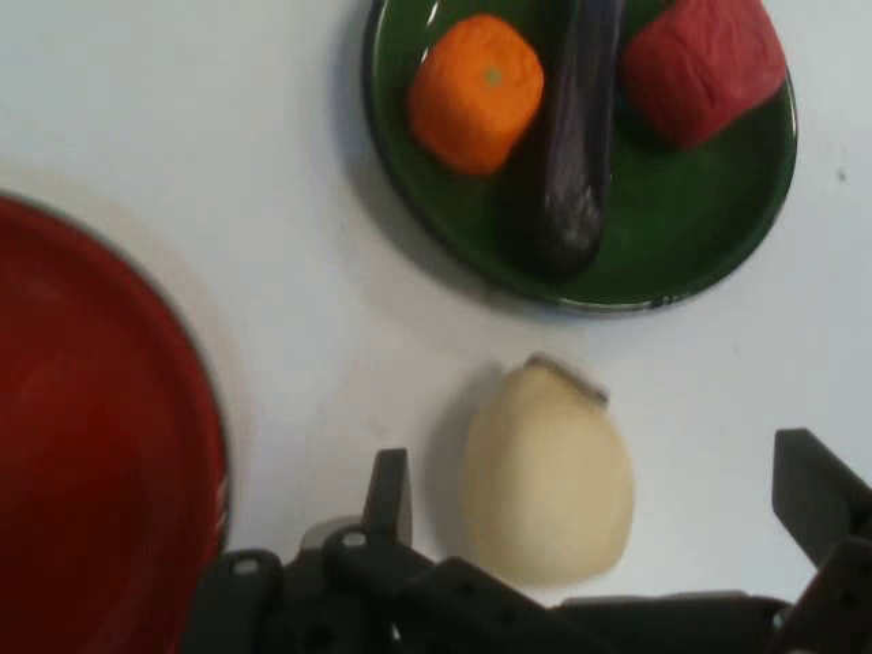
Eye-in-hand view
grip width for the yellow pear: 3 in.
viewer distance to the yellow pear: 13 in.
